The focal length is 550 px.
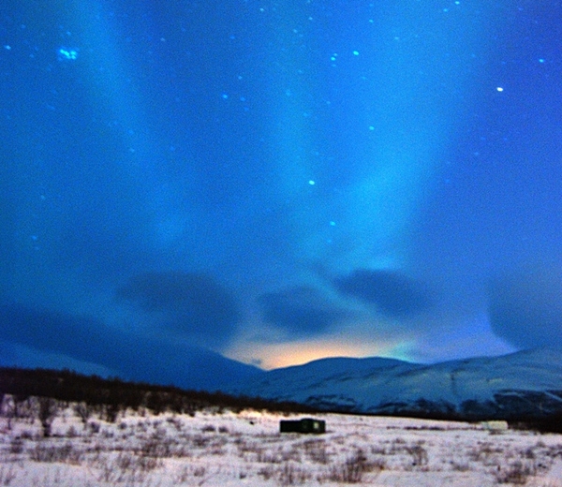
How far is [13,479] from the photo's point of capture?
934 cm

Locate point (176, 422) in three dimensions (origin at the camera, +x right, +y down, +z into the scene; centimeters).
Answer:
(-594, 1020, 3127)

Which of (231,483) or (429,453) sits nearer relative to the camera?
(231,483)

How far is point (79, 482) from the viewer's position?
9227mm

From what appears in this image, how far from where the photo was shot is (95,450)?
1549 centimetres

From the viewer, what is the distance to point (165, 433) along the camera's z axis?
977 inches

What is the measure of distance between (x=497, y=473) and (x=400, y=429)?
30842 mm

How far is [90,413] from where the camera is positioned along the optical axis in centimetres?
2828

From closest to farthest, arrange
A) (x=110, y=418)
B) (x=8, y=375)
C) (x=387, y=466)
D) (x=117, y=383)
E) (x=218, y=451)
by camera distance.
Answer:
(x=387, y=466)
(x=218, y=451)
(x=110, y=418)
(x=8, y=375)
(x=117, y=383)

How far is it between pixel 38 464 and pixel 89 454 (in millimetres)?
3113

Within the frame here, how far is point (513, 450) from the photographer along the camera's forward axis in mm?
20266

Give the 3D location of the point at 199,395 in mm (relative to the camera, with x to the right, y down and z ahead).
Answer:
(-7450, 13836, 49969)

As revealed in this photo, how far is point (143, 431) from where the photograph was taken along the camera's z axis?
24.9 meters

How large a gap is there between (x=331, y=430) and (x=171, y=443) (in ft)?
55.7

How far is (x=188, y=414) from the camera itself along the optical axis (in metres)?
37.2

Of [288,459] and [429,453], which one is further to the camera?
[429,453]

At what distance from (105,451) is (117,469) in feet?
13.9

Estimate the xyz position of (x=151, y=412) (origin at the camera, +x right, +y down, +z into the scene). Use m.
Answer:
(-8.04, 10.48, 34.06)

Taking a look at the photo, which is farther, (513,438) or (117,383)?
(117,383)

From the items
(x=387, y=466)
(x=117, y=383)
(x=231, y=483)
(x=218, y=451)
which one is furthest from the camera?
(x=117, y=383)

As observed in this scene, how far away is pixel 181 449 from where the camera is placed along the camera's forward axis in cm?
1680

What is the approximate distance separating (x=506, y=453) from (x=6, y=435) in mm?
16527

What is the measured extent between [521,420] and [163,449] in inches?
2869
